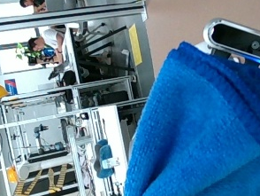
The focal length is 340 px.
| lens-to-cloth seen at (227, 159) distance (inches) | 5.6 |
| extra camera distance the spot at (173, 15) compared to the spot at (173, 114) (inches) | 34.4 |
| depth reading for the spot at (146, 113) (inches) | 6.2 |
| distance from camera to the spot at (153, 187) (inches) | 5.8 |
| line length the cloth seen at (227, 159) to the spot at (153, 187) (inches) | 1.4 |
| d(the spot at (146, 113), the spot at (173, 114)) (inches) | 0.5 |
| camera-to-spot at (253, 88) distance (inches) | 5.9 |
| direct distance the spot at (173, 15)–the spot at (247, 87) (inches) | 36.2 |
